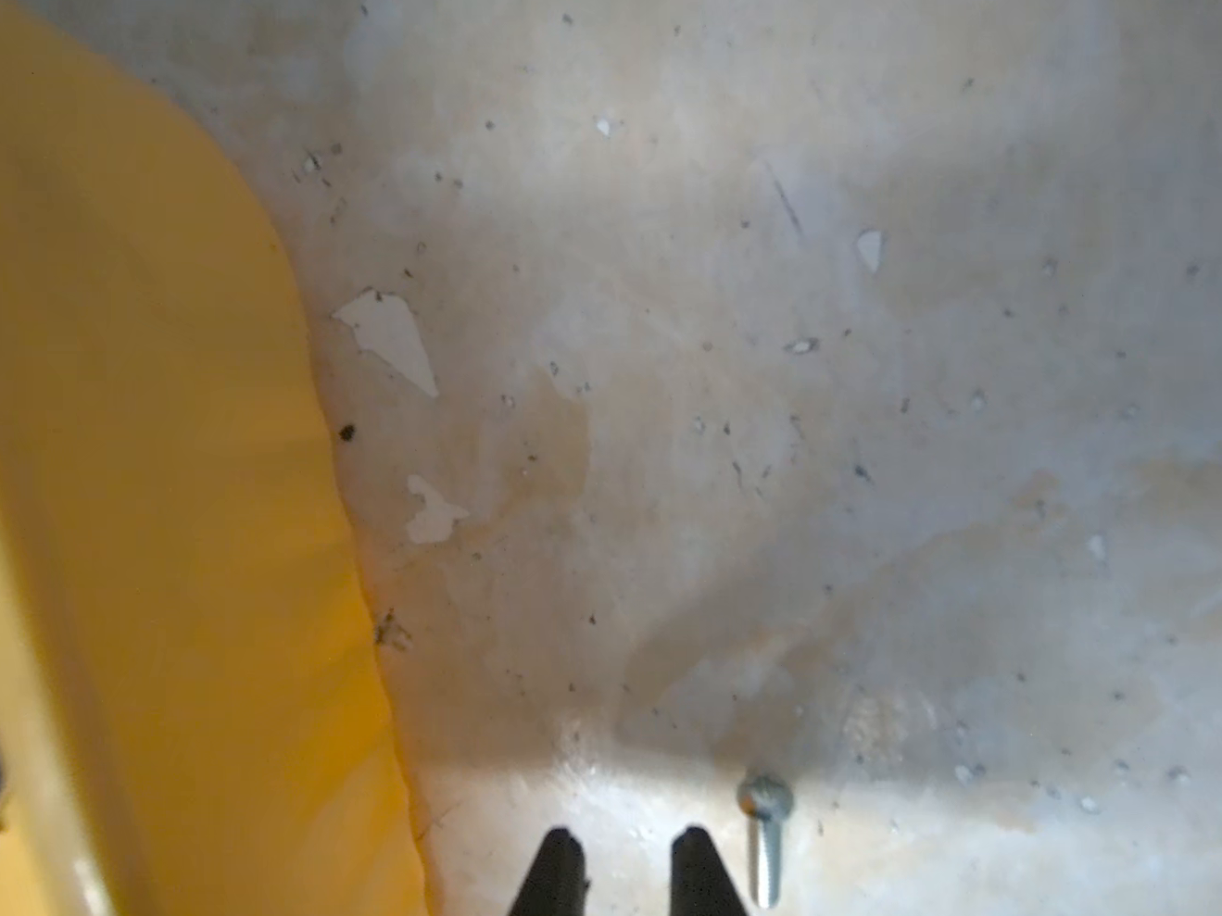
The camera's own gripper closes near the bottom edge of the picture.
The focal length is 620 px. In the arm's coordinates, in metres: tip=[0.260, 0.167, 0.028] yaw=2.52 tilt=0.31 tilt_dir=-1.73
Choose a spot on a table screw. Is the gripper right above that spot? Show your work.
Table screw: pixel (763, 843)
Spot straight below the gripper: (610, 784)
Offset right in the image ≈ 0.028 m
Offset up in the image ≈ -0.008 m
Image right, in the arm's axes = (cos(yaw), sin(yaw)) = (cos(2.52), sin(2.52)) = (-0.813, 0.582)
Image up, in the arm's axes = (-sin(yaw), cos(yaw)) = (-0.582, -0.813)
Move = offset right × image right + offset up × image up = 0.028 × (-0.813, 0.582) + (-0.008) × (-0.582, -0.813) = (-0.018, 0.023) m
Goal = tip + move = (0.260, 0.167) + (-0.018, 0.023) = (0.242, 0.190) m
Distance to move = √((-0.018)² + 0.023²) = 0.029 m
Lined up (within 0.02 m)? 0.029 ≥ 0.02, so no
